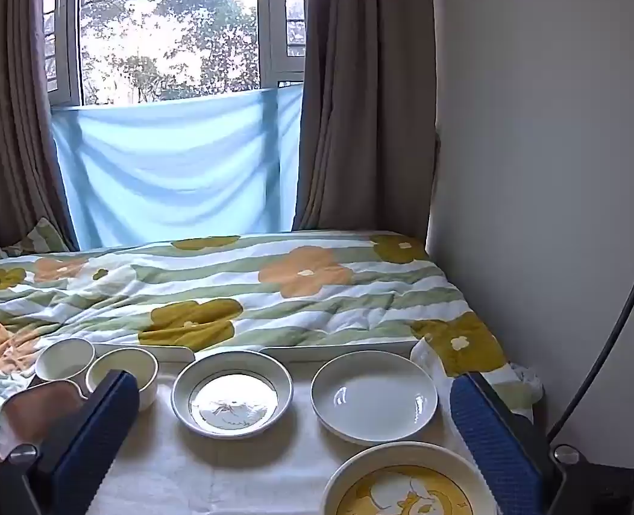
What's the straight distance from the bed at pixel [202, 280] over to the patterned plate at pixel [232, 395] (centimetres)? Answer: It's about 71.2 cm.
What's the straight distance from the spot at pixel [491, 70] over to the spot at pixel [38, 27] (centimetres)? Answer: It's about 188.4 cm.
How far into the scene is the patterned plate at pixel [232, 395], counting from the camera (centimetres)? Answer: Somewhere near 51.3 cm.
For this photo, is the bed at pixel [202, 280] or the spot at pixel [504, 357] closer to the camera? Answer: Looks like the spot at pixel [504, 357].
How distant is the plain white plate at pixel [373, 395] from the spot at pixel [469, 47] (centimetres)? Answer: About 119.4 cm.
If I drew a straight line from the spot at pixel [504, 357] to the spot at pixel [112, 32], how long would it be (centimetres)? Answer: ~198.3 cm
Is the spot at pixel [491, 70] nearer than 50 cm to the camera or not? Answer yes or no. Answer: no
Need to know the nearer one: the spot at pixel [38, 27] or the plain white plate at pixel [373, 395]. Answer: Should be the plain white plate at pixel [373, 395].
